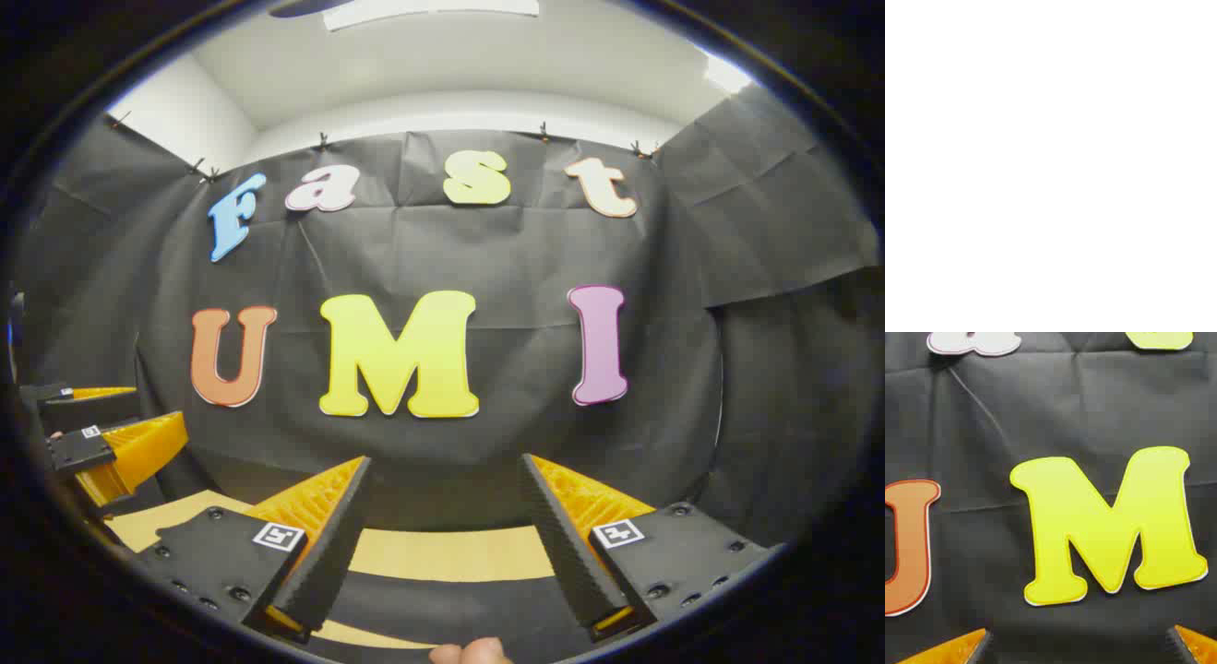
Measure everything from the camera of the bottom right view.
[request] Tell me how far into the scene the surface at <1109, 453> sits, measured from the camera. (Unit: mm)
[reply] 637 millimeters.
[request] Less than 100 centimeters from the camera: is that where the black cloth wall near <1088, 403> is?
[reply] Yes.
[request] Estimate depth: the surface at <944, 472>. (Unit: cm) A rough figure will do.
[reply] 64 centimeters.
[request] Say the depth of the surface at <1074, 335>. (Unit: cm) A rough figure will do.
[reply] 74 centimeters.
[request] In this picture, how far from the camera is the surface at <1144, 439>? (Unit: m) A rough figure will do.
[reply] 0.64 meters.
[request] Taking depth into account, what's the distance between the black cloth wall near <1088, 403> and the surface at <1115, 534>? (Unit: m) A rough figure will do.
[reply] 0.31 meters.
